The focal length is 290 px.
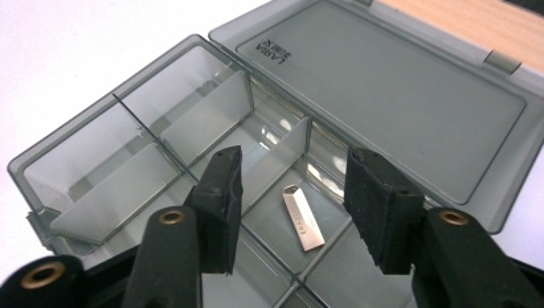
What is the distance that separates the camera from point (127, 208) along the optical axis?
163 millimetres

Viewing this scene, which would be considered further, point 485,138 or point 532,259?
point 485,138

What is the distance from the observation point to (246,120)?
19.8 cm

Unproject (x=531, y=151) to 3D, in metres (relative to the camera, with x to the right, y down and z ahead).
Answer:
(0.153, -0.002, 0.170)

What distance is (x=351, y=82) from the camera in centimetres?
20.2

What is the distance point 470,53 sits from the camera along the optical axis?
207mm

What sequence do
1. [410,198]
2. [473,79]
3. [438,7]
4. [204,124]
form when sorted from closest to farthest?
[410,198]
[204,124]
[473,79]
[438,7]

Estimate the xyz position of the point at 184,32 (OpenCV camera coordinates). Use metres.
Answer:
(-0.075, -0.105, 0.246)

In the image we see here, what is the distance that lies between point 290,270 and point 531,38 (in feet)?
0.887

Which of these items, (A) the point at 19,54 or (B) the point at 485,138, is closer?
(B) the point at 485,138

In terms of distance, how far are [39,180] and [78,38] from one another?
0.151 meters

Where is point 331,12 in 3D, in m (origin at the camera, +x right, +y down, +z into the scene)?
(0.049, -0.117, 0.237)

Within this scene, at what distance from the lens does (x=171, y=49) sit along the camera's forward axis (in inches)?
7.01

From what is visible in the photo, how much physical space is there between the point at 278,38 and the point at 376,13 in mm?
86

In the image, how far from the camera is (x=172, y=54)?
17.8cm

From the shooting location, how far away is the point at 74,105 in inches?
8.49

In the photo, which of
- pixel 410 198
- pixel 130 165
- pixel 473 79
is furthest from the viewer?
pixel 473 79

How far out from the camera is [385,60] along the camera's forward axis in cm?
21.1

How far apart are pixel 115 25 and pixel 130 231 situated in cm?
19.2

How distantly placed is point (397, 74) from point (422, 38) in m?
0.042

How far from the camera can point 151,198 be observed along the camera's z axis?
0.174 metres

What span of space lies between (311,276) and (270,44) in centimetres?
16.0

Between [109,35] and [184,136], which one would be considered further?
[109,35]
